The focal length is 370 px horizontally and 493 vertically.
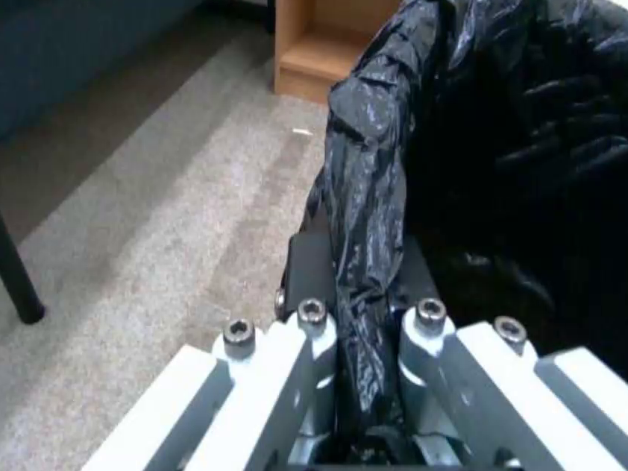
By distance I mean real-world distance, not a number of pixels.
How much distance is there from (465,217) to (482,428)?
0.485ft

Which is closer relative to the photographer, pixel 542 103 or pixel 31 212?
pixel 542 103

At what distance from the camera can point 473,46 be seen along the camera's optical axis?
0.15m

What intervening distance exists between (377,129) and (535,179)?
0.416 feet

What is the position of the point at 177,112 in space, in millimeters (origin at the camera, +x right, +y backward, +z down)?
(-309, -820, -210)

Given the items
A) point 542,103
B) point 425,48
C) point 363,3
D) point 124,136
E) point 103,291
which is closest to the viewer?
point 425,48

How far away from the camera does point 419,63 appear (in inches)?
5.25

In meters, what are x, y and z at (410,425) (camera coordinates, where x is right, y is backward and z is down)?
(0.024, -0.092, 0.036)

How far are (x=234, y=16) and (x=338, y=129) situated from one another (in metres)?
1.26

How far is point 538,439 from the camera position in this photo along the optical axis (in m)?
0.06

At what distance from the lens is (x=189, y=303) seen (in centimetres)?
51.5

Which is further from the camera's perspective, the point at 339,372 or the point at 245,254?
the point at 245,254

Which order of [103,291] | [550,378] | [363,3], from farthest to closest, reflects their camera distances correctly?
[363,3], [103,291], [550,378]

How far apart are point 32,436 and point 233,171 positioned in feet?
1.42

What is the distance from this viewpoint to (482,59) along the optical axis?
0.15 m

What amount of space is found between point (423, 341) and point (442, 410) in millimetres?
14

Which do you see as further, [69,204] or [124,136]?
[124,136]

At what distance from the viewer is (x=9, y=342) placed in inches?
17.99

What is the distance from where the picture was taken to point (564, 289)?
20.9cm

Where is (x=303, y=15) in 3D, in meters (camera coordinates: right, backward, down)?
(-0.027, -0.984, -0.454)

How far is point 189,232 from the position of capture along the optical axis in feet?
1.96

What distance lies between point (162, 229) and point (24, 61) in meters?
0.26

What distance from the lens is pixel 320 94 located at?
2.923ft
